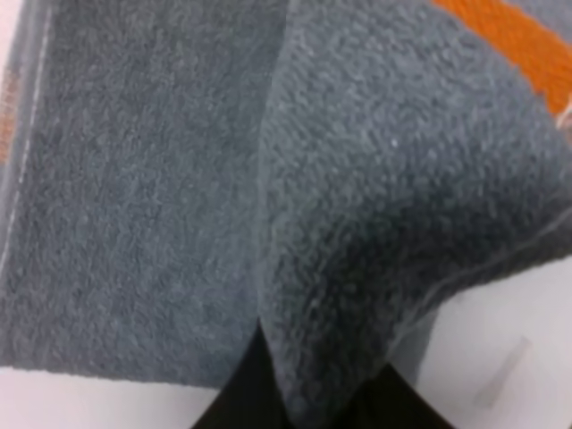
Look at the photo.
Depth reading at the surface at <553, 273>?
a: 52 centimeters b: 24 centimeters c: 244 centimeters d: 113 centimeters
b
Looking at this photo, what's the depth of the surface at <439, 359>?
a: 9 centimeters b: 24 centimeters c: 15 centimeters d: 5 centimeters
b
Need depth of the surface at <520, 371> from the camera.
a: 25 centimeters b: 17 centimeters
a
